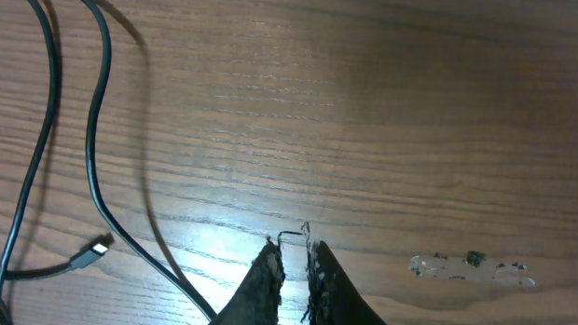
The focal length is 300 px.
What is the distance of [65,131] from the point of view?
0.672ft

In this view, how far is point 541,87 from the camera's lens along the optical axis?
185 mm

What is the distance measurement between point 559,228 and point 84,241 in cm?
32.2

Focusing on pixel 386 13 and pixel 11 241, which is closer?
pixel 386 13

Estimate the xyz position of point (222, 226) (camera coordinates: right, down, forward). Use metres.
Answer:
(-0.045, 0.044, 0.206)

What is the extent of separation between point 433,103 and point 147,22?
0.190m

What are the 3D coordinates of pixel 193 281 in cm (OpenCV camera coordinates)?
(-6.7, 8.4, 21.2)

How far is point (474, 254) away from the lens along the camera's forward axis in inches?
7.81

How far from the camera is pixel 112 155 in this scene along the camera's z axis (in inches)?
8.07

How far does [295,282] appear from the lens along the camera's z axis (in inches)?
8.18

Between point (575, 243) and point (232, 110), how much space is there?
0.780 ft

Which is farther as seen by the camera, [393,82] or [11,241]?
[11,241]

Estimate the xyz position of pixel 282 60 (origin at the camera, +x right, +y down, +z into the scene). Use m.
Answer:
(-0.004, -0.064, 0.191)

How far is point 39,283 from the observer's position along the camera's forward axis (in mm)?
219

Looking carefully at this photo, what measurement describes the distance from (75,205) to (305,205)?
0.528 feet

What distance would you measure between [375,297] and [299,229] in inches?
2.76

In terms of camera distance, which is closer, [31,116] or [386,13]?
[386,13]

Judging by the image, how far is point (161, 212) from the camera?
207mm

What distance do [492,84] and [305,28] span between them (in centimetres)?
12.1

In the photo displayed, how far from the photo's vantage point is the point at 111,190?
208 mm

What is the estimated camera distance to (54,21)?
197 mm
